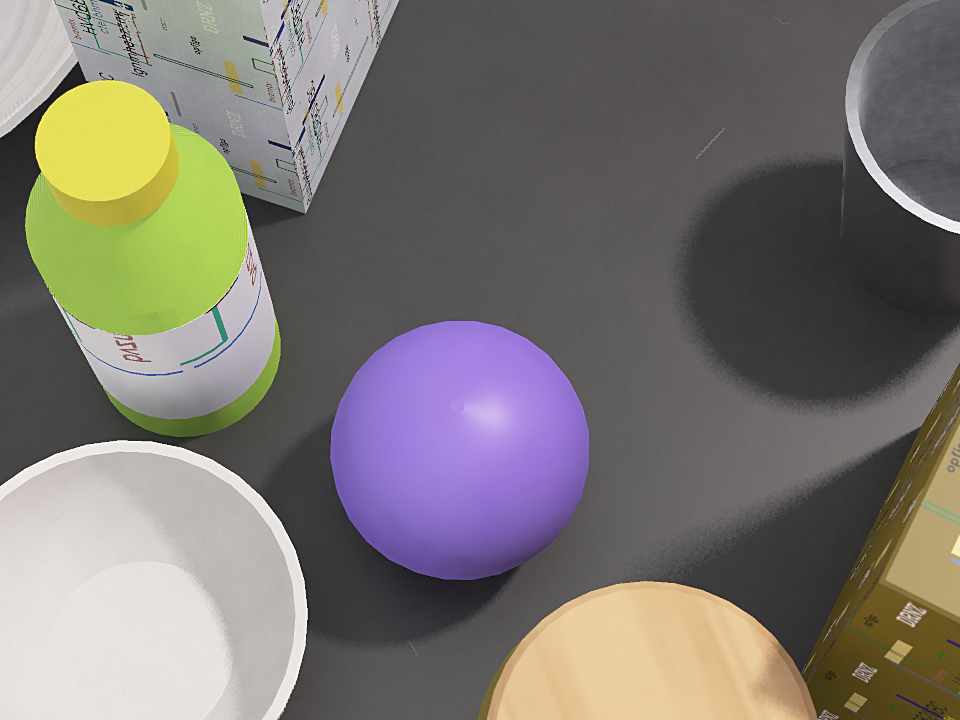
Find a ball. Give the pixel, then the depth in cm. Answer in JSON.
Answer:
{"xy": [460, 450], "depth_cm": 47.3}

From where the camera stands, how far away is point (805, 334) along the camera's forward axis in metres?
0.55

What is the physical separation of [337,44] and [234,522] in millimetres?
134

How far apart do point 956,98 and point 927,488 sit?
203 millimetres

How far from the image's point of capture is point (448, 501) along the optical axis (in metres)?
0.47

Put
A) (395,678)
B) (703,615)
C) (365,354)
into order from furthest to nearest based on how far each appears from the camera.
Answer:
1. (365,354)
2. (395,678)
3. (703,615)

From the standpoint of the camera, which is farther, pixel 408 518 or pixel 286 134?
pixel 286 134

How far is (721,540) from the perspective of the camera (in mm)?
532

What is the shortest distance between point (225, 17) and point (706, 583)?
0.641 feet

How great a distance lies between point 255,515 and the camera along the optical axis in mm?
501

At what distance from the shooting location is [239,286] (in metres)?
0.48

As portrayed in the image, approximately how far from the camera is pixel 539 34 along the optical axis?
0.59m

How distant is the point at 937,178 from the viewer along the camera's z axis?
56.6 cm

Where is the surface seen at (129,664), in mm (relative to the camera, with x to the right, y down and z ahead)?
(-92, 80, 517)

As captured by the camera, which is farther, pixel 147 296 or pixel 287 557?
pixel 287 557

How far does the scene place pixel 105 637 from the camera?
520 mm

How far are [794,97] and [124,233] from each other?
0.737 feet

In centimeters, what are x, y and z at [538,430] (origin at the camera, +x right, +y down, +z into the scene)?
(1.4, 1.7, 48.0)
